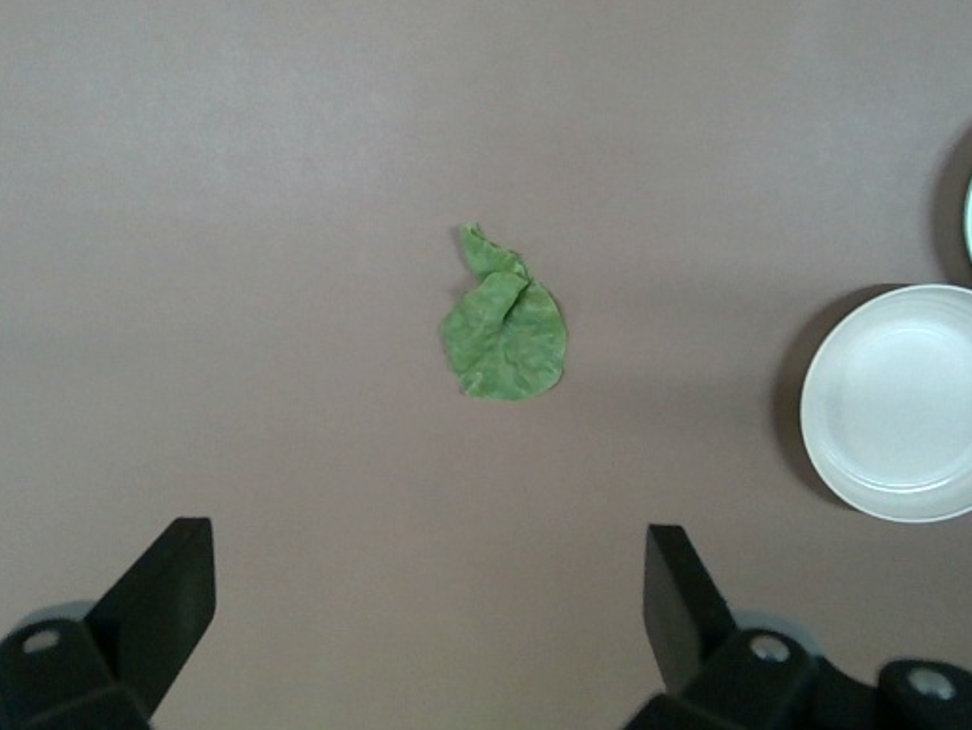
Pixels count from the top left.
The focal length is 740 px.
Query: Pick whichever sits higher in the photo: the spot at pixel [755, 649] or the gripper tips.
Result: The gripper tips
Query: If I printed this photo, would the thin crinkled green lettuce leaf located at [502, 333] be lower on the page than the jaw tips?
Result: No
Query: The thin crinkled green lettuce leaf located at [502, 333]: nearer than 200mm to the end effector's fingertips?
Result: No
